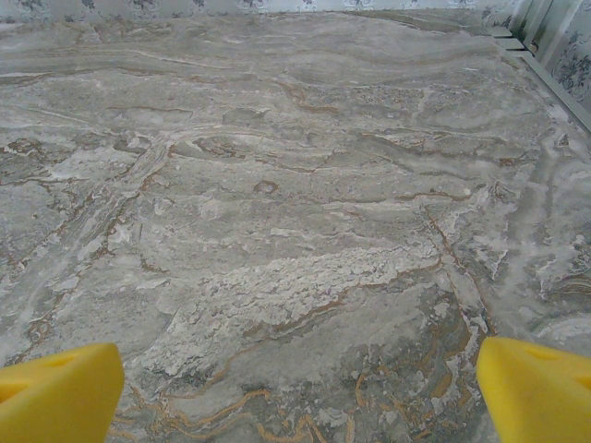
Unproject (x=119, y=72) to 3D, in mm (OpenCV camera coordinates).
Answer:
(-155, -131, 313)

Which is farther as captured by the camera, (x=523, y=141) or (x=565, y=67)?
(x=565, y=67)

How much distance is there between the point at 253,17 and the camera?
0.385 metres

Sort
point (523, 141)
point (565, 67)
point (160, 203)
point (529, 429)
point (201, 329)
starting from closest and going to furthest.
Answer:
point (529, 429)
point (201, 329)
point (160, 203)
point (523, 141)
point (565, 67)

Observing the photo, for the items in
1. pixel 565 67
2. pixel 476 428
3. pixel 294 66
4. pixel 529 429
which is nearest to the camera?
pixel 529 429

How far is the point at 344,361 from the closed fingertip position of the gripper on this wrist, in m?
0.072

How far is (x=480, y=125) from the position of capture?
0.265 m

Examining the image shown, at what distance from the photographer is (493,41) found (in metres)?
0.351

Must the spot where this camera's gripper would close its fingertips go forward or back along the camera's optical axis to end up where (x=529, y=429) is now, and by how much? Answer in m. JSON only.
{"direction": "back", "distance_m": 0.017}

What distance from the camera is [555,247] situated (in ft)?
0.640

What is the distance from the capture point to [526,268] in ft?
0.614

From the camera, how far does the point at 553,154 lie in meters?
0.244

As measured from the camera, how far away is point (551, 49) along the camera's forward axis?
402 millimetres

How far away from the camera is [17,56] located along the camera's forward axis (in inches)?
12.98

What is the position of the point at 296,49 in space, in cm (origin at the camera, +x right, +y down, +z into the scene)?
(0.0, -16.3, 33.9)

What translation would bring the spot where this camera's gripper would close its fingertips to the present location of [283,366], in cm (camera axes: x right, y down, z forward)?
(-0.7, 2.7, 6.2)

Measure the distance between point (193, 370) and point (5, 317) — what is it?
9.7 cm

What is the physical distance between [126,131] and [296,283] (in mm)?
176

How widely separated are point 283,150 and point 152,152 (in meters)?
0.089

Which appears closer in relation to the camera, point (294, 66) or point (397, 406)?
point (397, 406)

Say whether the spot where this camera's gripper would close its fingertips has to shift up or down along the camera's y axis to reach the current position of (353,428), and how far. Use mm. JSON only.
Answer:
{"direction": "down", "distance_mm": 46}

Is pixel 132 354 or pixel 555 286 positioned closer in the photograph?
pixel 132 354

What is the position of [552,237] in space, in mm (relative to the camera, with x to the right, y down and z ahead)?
(143, 9, 200)

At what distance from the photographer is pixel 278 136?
25.6 centimetres

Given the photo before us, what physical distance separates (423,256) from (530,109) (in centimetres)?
17.9

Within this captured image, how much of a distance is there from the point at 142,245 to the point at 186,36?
25.5cm

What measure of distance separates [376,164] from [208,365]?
158 millimetres
